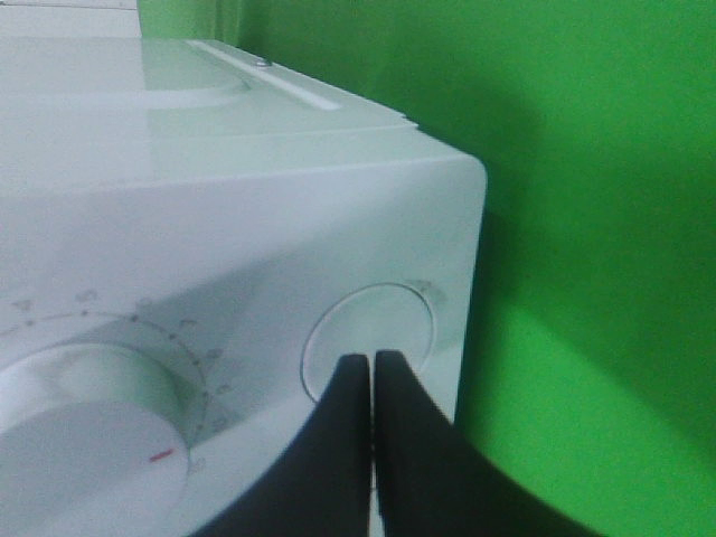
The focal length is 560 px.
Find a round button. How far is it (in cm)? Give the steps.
Pixel: (387, 319)
Edges: (303, 356), (431, 312)
Apparent size = sqrt((431 - 303)**2 + (356 - 312)**2) = 135 px
Real size ~ 3.2 cm
Depth = focal length * real size / apparent size = 560 * 3.2 / 135 = 13.3 cm
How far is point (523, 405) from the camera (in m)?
0.149
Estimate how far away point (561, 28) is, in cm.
12.3
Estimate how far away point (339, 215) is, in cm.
11.4
